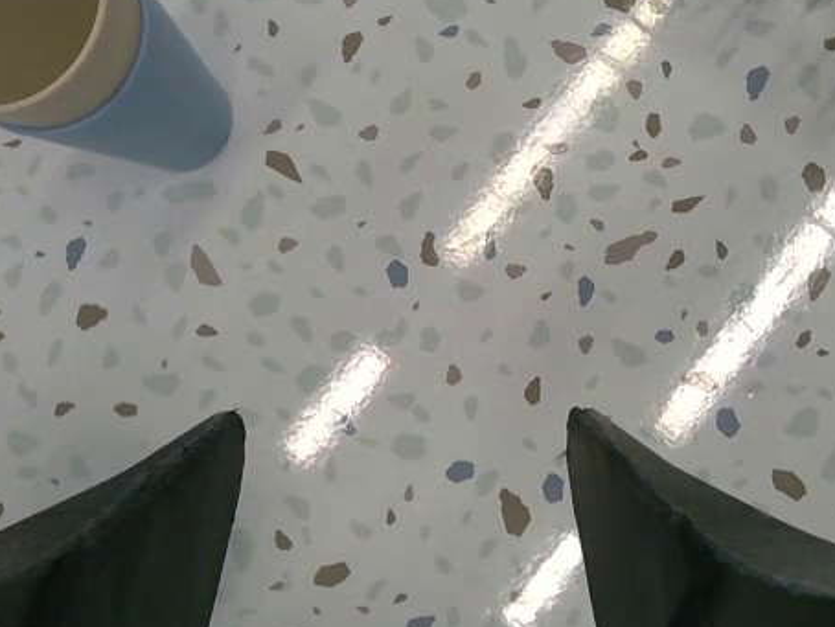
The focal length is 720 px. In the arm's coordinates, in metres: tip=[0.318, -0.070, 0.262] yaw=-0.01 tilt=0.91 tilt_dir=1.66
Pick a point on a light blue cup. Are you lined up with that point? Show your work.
Light blue cup: pixel (166, 118)
Where the gripper would land if lowered vertically: (477, 376)
Offset right in the picture ≈ -0.139 m
Offset up in the picture ≈ 0.121 m
Picture right, in the arm's axes = (cos(yaw), sin(yaw)) = (cos(-0.01), sin(-0.01)) = (1.000, -0.010)
Picture up, in the arm's axes = (-sin(yaw), cos(yaw)) = (0.010, 1.000)
Move = offset right × picture right + offset up × picture up = -0.139 × (1.000, -0.010) + 0.121 × (0.010, 1.000) = (-0.138, 0.122) m
Goal = tip + move = (0.318, -0.070) + (-0.138, 0.122) = (0.180, 0.052) m
Length of the move = √((-0.138)² + 0.122²) = 0.184 m
Lined up (within 0.02 m)? 0.184 ≥ 0.02, so no
